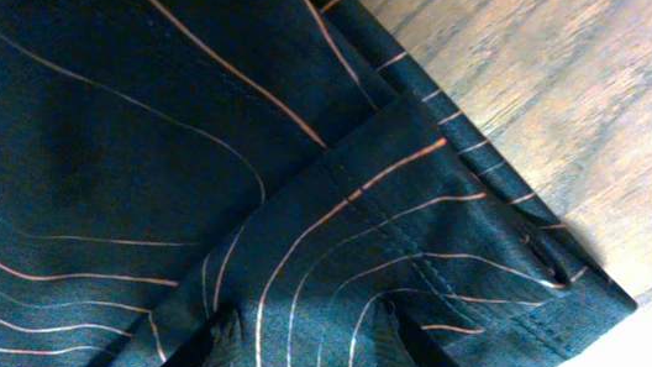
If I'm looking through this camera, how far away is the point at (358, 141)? 8.4 centimeters
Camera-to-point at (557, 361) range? 11.1 centimeters
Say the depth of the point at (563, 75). 8.4 centimeters
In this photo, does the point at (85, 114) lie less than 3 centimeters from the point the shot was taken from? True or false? False
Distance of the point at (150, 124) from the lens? 8.2 centimeters
